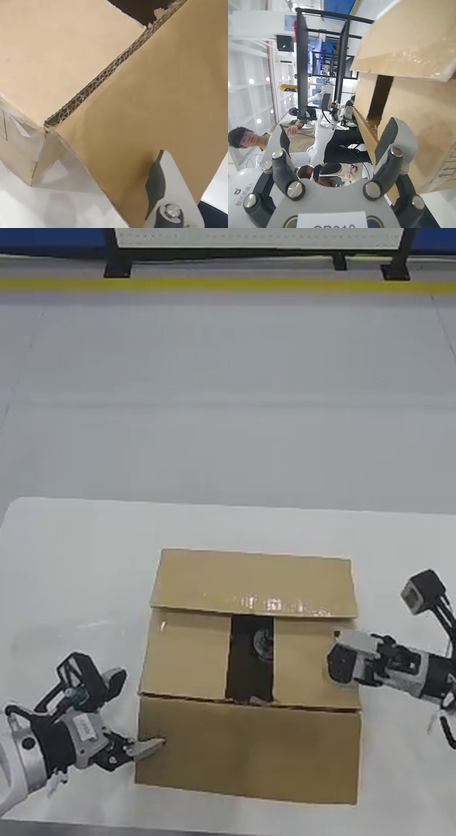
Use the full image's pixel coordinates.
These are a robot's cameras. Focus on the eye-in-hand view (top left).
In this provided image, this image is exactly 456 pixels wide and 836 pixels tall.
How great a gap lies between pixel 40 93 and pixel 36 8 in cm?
6.0

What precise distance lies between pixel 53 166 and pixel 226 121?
0.182m

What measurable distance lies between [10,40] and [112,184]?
0.099 m

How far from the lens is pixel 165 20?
174 mm

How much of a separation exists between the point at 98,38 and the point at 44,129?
0.071 m

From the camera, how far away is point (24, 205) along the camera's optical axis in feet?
0.681

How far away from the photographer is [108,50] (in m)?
0.134

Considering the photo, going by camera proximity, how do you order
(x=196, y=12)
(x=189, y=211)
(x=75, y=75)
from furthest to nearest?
1. (x=196, y=12)
2. (x=75, y=75)
3. (x=189, y=211)

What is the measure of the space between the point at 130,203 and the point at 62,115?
68 millimetres

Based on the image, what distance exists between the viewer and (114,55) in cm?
13.4

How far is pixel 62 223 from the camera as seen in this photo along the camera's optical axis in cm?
21.7

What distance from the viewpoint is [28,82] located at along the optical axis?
10.3 cm

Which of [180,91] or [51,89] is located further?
[180,91]

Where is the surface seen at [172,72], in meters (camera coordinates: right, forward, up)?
(0.039, 0.166, 0.029)

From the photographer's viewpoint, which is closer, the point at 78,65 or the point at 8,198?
the point at 78,65

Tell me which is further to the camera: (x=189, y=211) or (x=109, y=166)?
(x=109, y=166)

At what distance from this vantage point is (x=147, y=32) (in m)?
0.157

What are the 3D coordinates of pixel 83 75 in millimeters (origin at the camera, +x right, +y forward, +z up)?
(-17, 118, 21)

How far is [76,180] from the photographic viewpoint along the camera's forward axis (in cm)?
24.7

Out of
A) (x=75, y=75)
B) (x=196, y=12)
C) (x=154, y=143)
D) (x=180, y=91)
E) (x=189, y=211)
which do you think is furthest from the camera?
(x=196, y=12)

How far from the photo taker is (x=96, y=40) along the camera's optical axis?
0.437 ft

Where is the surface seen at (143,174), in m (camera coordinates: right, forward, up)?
(0.018, 0.135, -0.038)

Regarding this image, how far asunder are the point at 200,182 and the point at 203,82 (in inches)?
3.18
